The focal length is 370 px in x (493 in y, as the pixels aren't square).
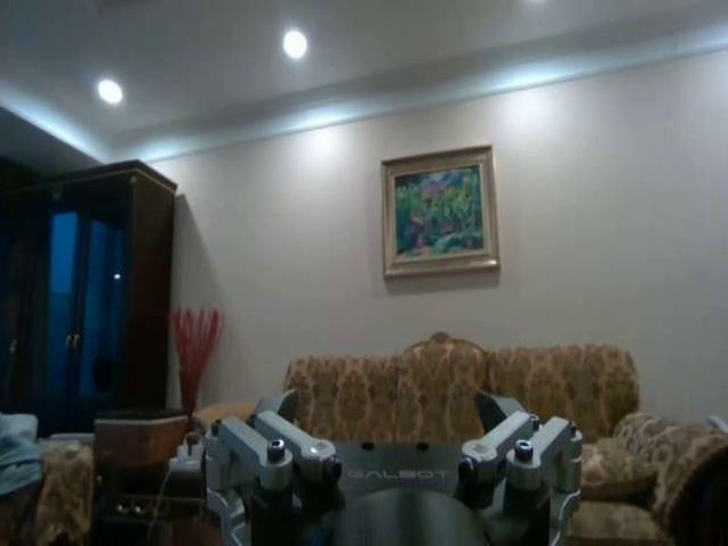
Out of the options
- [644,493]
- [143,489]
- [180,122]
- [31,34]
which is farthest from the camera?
[180,122]

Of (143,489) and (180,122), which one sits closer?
(143,489)

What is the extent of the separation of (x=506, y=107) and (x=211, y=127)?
8.033 feet

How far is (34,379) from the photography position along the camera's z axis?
284.3 centimetres

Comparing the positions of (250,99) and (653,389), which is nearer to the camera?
(653,389)

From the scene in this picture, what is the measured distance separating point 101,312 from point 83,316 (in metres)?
0.167

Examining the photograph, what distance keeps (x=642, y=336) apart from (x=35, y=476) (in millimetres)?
3060

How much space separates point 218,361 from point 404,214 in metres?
1.701

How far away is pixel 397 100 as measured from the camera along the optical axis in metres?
2.870

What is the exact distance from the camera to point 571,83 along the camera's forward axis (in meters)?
2.568

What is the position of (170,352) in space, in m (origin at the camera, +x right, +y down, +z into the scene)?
(-1.654, 0.458, 3.090)

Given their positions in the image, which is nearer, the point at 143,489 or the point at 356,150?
the point at 143,489

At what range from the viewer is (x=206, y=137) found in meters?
3.255

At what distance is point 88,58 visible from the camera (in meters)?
2.665

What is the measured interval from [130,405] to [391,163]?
7.767 ft

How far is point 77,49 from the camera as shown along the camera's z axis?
2594mm

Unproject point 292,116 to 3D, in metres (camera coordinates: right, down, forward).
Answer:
(-0.619, -1.018, 3.081)

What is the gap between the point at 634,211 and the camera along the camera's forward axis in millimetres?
2368

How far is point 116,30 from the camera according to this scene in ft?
8.106

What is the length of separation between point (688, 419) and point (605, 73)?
1.732 m

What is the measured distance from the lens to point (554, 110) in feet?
8.442

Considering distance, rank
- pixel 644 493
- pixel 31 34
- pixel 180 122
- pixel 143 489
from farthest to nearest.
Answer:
pixel 180 122 > pixel 31 34 > pixel 143 489 > pixel 644 493

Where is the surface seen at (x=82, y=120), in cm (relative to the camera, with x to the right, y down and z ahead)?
(-247.0, -103.7, 318.5)
